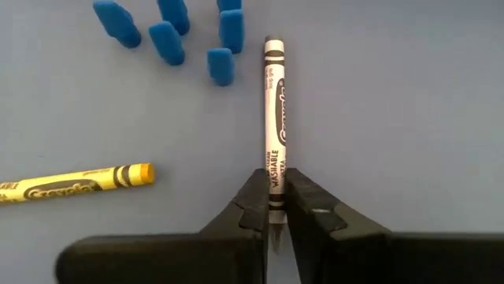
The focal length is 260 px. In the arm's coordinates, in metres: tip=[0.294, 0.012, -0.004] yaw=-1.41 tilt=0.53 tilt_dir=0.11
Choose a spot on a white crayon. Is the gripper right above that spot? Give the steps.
White crayon: at (275, 130)
Going straight down, the gripper lands at: (276, 185)
Gap right in the image: about -0.001 m
Gap up in the image: about 0.023 m
Image right, in the arm's axes = (cos(yaw), sin(yaw)) = (cos(-1.41), sin(-1.41)) = (0.160, -0.987)
Image up, in the arm's axes = (-sin(yaw), cos(yaw)) = (0.987, 0.160)
Move = gap right * image right + gap up * image up = -0.001 * (0.160, -0.987) + 0.023 * (0.987, 0.160) = (0.023, 0.005) m
Goal = tip + move = (0.294, 0.012) + (0.023, 0.005) = (0.317, 0.017) m
Length of the move = sqrt(0.023^2 + 0.005^2) = 0.024 m
Lined up (within 0.02 m)? 0.024 >= 0.02, so no
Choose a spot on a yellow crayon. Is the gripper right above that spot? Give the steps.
Yellow crayon: at (75, 183)
Going straight down, the gripper lands at: (276, 185)
Gap right in the image: about -0.081 m
Gap up in the image: about 0.001 m
Image right, in the arm's axes = (cos(yaw), sin(yaw)) = (cos(-1.41), sin(-1.41)) = (0.160, -0.987)
Image up, in the arm's axes = (-sin(yaw), cos(yaw)) = (0.987, 0.160)
Move = gap right * image right + gap up * image up = -0.081 * (0.160, -0.987) + 0.001 * (0.987, 0.160) = (-0.012, 0.080) m
Goal = tip + move = (0.294, 0.012) + (-0.012, 0.080) = (0.282, 0.092) m
Length of the move = sqrt((-0.012)^2 + 0.080^2) = 0.081 m
Lined up (within 0.02 m)? 0.081 >= 0.02, so no
